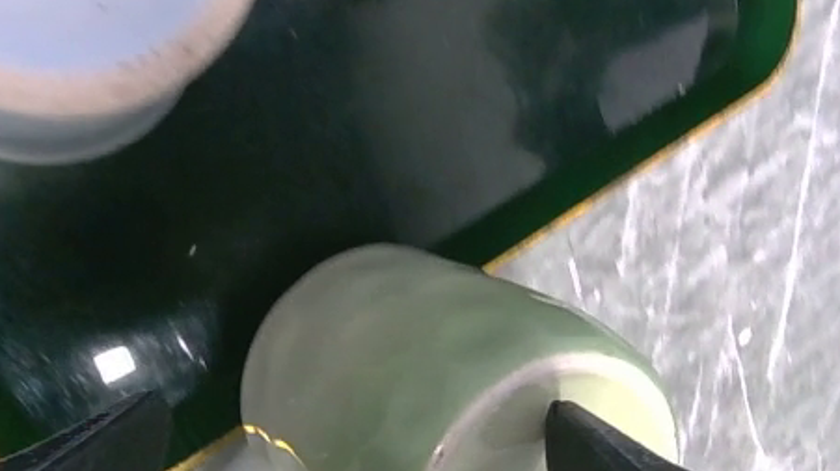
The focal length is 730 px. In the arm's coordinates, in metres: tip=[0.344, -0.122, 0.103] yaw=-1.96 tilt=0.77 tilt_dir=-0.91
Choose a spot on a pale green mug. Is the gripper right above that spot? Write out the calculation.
Pale green mug: at (406, 373)
Where the gripper would land: (352, 413)
Gap right in the picture ~ 0.008 m
Gap up in the picture ~ 0.010 m
Picture right, in the arm's axes = (cos(yaw), sin(yaw)) = (cos(-1.96), sin(-1.96)) = (-0.379, -0.925)
Picture up, in the arm's axes = (-sin(yaw), cos(yaw)) = (0.925, -0.379)
Move = gap right * picture right + gap up * picture up = 0.008 * (-0.379, -0.925) + 0.010 * (0.925, -0.379) = (0.006, -0.011) m
Goal = tip + move = (0.344, -0.122) + (0.006, -0.011) = (0.350, -0.133) m
Distance to move = sqrt(0.006**2 + (-0.011)**2) = 0.013 m
Lined up (within 0.02 m)? 0.013 < 0.02, so yes
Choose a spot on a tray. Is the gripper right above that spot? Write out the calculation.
Tray: at (451, 118)
Where the gripper would land: (352, 413)
Gap right in the picture ~ 0.073 m
Gap up in the picture ~ 0.064 m
Picture right, in the arm's axes = (cos(yaw), sin(yaw)) = (cos(-1.96), sin(-1.96)) = (-0.379, -0.925)
Picture up, in the arm's axes = (-sin(yaw), cos(yaw)) = (0.925, -0.379)
Move = gap right * picture right + gap up * picture up = 0.073 * (-0.379, -0.925) + 0.064 * (0.925, -0.379) = (0.032, -0.092) m
Goal = tip + move = (0.344, -0.122) + (0.032, -0.092) = (0.376, -0.214) m
Distance to move = sqrt(0.032**2 + (-0.092)**2) = 0.097 m
Lined up (within 0.02 m)? 0.097 >= 0.02, so no
